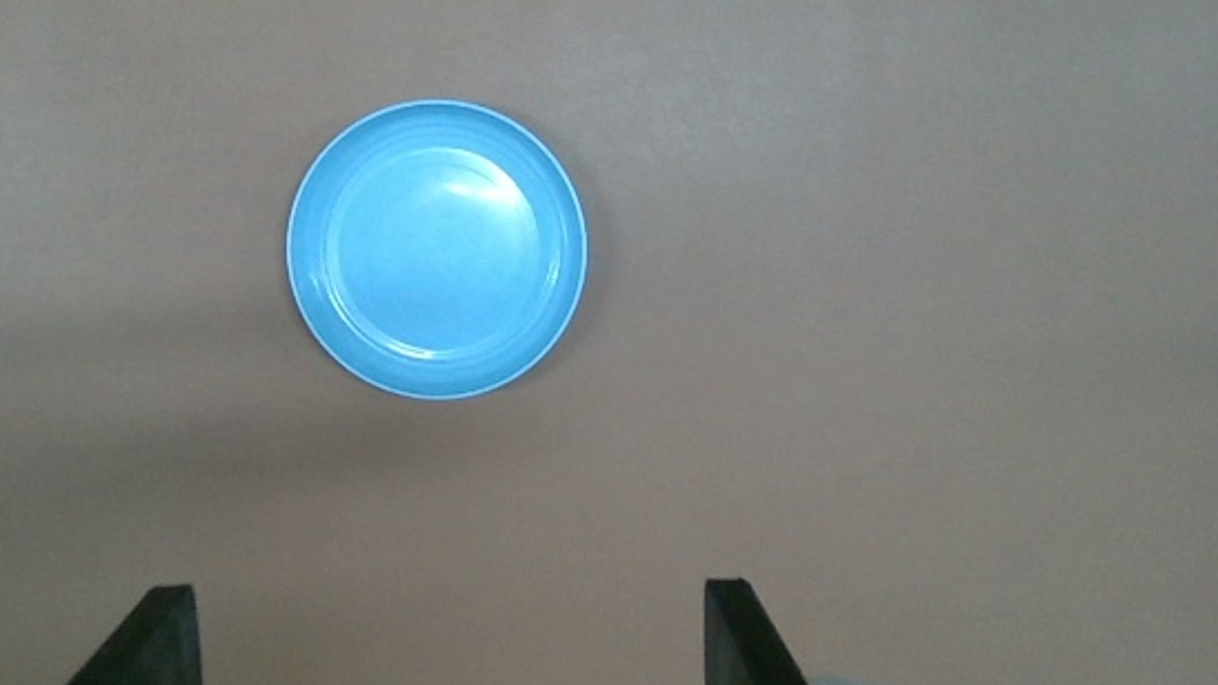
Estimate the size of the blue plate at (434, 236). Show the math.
True size ≈ 19.6 cm
Opposite edges: (331, 144), (542, 354)
Size in pixels = √((542 - 331)² + (354 - 144)²) = 298 px
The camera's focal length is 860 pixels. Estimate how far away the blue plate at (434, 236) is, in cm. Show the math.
Depth = focal length · true size / size in pixels = 860 · 19.6 / 298 = 56.6 cm
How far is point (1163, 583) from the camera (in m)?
0.615
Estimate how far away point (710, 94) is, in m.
0.579
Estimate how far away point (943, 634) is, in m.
0.620
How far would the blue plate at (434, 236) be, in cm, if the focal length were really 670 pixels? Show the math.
Depth = focal length · true size / size in pixels = 670 · 19.6 / 298 = 44.1 cm
